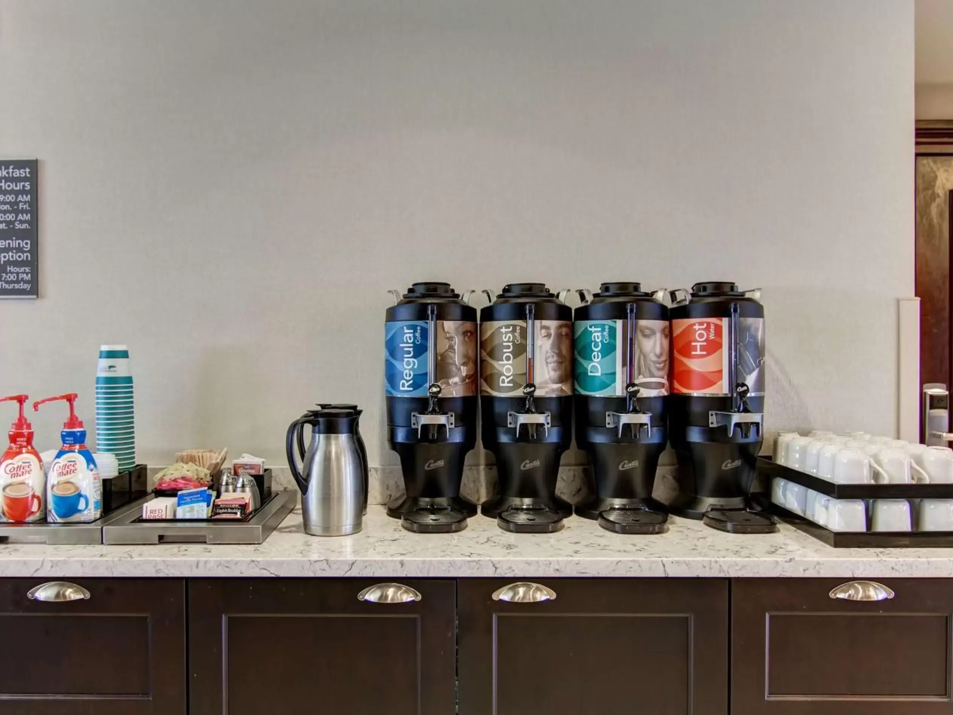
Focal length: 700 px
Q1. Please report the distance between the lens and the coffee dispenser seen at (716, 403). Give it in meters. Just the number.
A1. 1.68

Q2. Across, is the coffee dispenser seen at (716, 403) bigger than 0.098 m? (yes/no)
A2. yes

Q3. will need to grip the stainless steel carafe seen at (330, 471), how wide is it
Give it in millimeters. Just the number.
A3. 173

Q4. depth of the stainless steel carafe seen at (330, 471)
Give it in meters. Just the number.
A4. 1.60

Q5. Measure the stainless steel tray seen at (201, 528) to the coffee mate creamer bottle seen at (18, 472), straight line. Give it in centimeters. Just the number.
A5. 45

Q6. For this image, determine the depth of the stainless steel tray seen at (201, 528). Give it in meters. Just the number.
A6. 1.54

